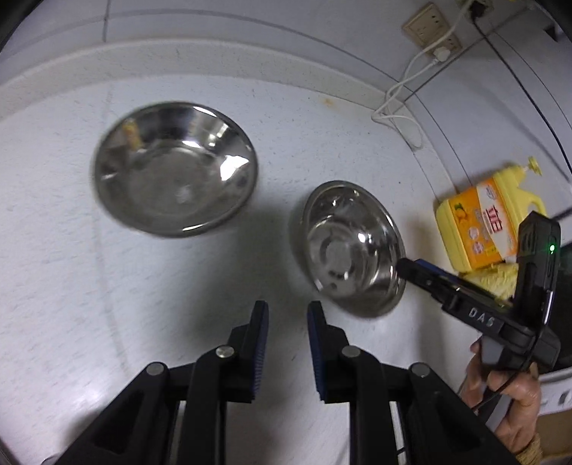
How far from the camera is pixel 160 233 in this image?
0.539ft

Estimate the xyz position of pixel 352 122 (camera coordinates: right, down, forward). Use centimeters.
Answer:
(13.2, -22.4, 41.9)

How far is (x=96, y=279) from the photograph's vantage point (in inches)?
5.61

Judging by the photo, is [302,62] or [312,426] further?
[302,62]

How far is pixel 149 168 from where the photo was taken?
0.186 m

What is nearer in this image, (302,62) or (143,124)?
(143,124)

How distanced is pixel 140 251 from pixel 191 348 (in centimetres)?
9.2

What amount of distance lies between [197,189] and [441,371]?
449 mm

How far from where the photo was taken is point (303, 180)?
287 mm

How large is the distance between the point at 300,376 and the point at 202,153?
0.238 m

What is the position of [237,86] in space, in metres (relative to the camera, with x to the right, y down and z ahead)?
(-0.073, -0.222, 0.296)

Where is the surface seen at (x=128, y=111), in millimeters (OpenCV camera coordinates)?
(-195, -154, 210)

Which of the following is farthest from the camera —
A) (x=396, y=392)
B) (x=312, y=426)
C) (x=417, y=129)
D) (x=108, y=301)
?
(x=417, y=129)

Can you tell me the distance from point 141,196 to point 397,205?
1.219 ft

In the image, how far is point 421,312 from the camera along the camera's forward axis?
29.9cm

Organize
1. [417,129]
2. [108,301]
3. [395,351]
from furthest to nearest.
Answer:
[417,129] > [395,351] > [108,301]

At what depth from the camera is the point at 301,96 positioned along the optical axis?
368 millimetres

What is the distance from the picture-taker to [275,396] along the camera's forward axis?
0.170m

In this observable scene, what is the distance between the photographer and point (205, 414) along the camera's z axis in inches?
1.81

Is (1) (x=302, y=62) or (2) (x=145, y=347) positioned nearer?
(2) (x=145, y=347)

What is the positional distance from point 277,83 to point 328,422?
46.7cm

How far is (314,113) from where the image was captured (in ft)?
1.210

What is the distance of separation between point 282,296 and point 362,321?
4.14 inches
